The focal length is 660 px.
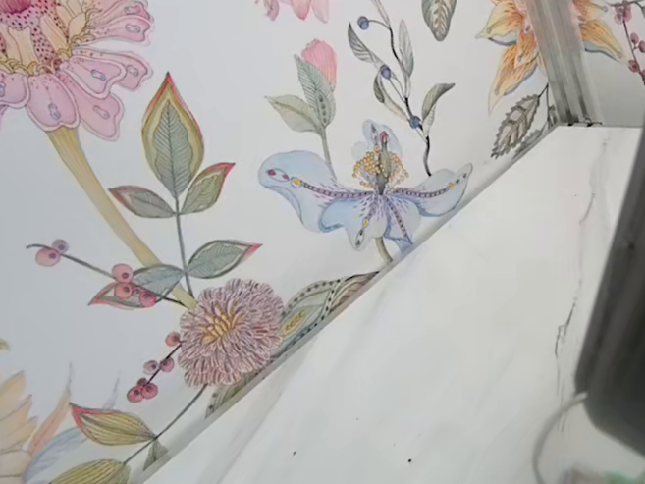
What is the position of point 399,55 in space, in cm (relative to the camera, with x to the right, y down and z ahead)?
(7.7, -17.3, 66.0)

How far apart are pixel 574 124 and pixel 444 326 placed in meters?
0.390

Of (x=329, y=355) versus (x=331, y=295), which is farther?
(x=331, y=295)

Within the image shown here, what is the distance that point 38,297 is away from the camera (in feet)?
1.776

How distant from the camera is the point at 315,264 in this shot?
0.645 metres

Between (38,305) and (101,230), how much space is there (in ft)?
0.194

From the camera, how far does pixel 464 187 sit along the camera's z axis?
726mm

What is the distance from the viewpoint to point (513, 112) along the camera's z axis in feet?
2.461

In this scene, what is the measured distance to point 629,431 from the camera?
7.8cm

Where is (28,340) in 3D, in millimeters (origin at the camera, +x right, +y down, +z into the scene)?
(-182, 59, 541)

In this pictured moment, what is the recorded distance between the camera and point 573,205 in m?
0.573

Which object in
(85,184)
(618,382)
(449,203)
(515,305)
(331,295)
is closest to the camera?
(618,382)

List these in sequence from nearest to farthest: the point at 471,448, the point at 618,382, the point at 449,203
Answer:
the point at 618,382 < the point at 471,448 < the point at 449,203

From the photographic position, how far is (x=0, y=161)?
0.519m

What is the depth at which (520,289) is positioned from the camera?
51.0cm

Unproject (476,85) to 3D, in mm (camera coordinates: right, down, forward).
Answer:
(170, -162, 717)

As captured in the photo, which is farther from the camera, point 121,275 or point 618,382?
point 121,275

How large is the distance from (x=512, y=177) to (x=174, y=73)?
32.5 centimetres

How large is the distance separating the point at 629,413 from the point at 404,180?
0.612 meters

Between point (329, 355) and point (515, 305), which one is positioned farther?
point (329, 355)

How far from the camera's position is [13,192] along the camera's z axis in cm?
52.5

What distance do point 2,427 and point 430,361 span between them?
0.282m

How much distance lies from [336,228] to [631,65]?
0.381 metres
